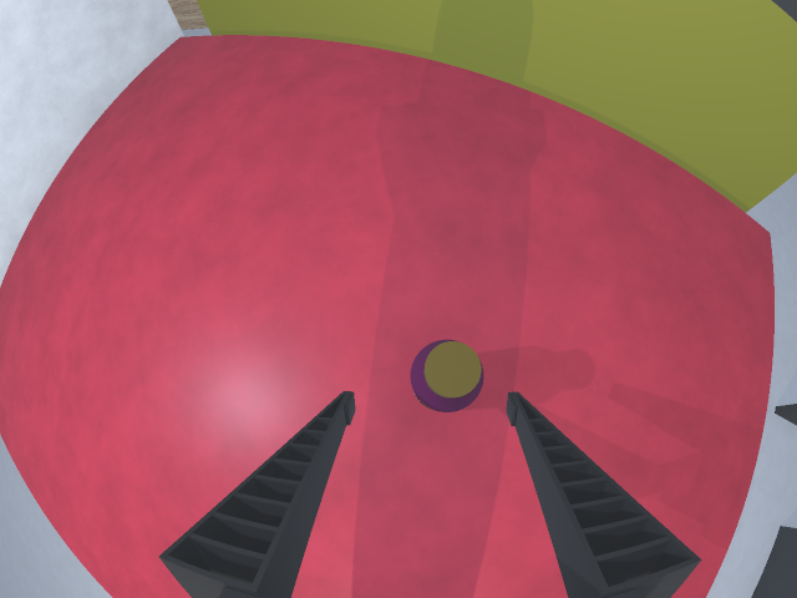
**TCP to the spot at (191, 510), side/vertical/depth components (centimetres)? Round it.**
Estimate: 24 cm to the left, 17 cm down and 3 cm forward.

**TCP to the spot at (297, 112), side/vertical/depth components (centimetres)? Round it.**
Estimate: 18 cm to the left, 24 cm up and 29 cm forward.

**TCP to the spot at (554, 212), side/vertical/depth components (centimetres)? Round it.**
Estimate: 14 cm to the right, 10 cm up and 21 cm forward.

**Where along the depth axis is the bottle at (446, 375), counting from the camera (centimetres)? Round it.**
Depth: 18 cm.

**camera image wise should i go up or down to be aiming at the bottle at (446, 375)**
It's up.

